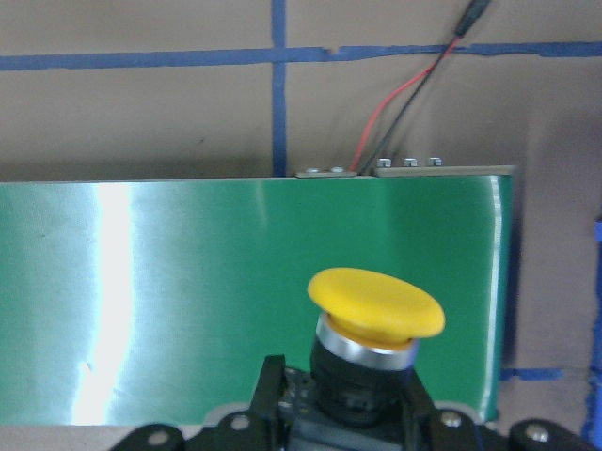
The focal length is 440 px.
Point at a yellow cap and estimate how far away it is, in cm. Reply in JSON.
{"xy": [374, 309], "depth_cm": 13.2}
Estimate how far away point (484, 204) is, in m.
0.29
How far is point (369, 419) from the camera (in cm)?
12.7
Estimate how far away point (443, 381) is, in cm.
30.0
